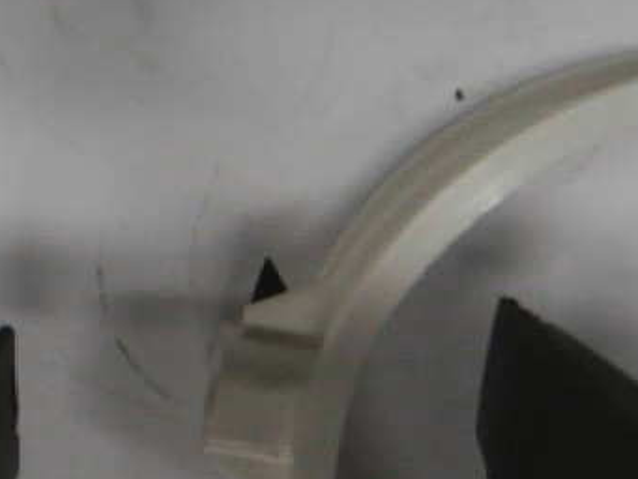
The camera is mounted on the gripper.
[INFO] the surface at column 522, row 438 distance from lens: 11.6 cm.
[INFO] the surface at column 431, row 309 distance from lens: 14.2 cm.
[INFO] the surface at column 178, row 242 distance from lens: 13.4 cm.
